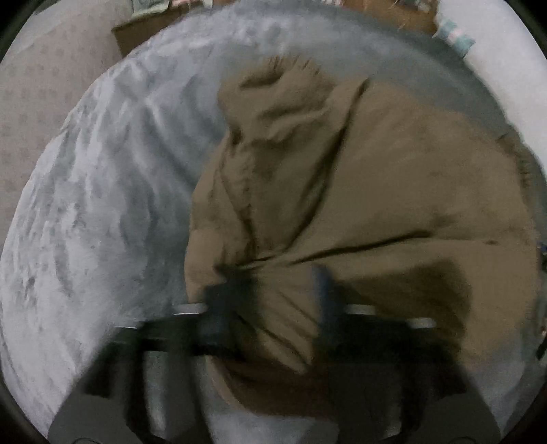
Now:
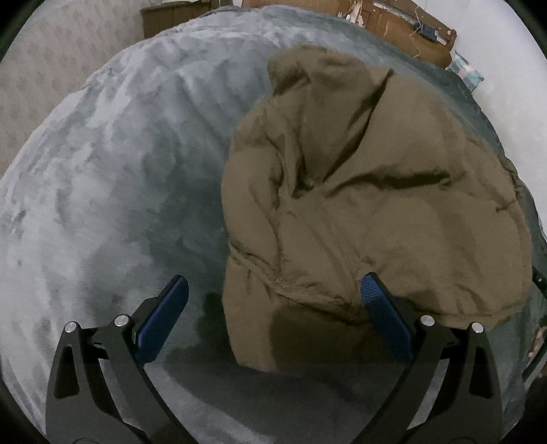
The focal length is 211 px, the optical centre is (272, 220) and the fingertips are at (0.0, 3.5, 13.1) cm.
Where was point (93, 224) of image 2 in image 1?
[92, 294]
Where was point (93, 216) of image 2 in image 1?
[90, 286]
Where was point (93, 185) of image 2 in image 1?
[83, 254]
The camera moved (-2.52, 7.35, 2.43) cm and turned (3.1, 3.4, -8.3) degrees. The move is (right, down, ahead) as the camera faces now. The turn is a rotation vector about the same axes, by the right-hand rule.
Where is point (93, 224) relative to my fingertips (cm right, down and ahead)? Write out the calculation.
In image 1: (92, 294)
Lens distortion: too large to triangulate
Depth ≈ 14.2 cm
Right of the camera ≈ -16.5 cm
Down from the camera ≈ 0.4 cm
From the fingertips = (right, down, depth) - fingertips = (-16.5, 0.4, 14.2) - (0.0, 3.5, 13.1) = (-16.5, -3.1, 1.1) cm
Would the fingertips close on that exact spot? no
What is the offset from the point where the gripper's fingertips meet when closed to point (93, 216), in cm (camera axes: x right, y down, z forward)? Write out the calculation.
In image 1: (90, 286)
Lens distortion: too large to triangulate
Depth ≈ 14.5 cm
Right of the camera ≈ -16.8 cm
Down from the camera ≈ -0.4 cm
From the fingertips = (right, down, depth) - fingertips = (-16.8, -0.4, 14.5) - (0.0, 3.5, 13.1) = (-16.8, -3.9, 1.4) cm
Would the fingertips close on that exact spot? no
